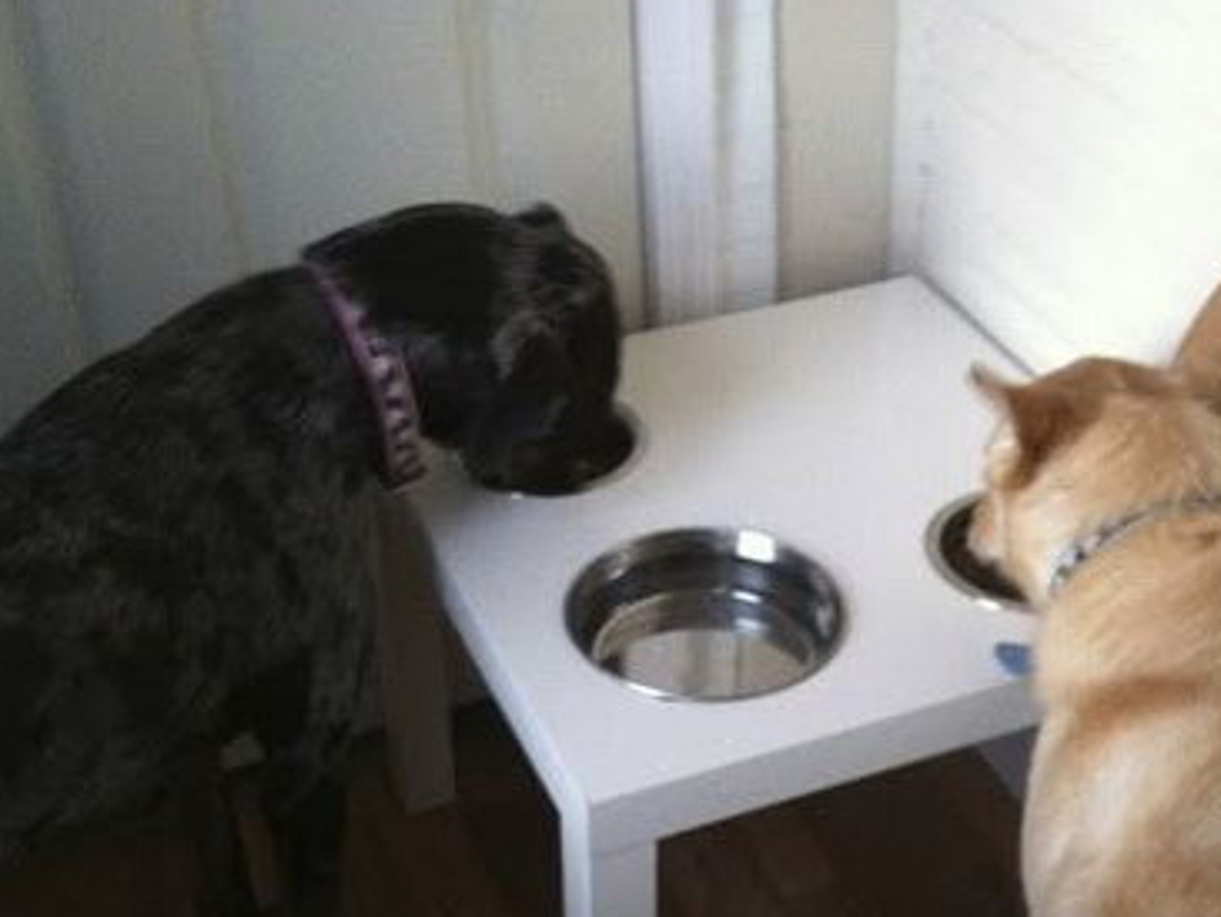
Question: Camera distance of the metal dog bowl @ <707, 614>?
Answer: 2.1 metres.

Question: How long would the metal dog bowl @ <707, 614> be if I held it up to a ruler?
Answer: 0.2 metres.

